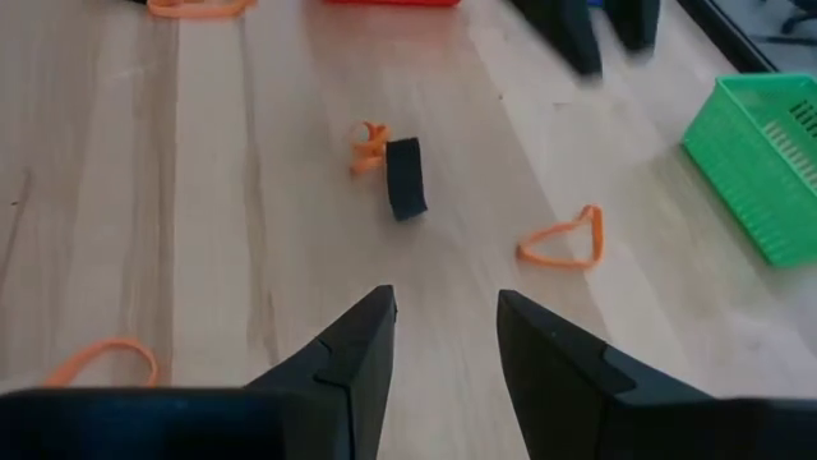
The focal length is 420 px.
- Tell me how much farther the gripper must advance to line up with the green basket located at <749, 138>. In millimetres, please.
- 201 millimetres
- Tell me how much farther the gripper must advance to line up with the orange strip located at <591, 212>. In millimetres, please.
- 180 millimetres
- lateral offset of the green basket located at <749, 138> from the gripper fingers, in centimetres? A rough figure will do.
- 23 centimetres to the right
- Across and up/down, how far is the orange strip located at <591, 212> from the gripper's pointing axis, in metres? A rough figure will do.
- 0.12 metres to the right, then 0.03 metres down
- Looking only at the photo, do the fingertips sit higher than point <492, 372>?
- yes
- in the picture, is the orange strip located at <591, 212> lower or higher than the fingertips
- higher
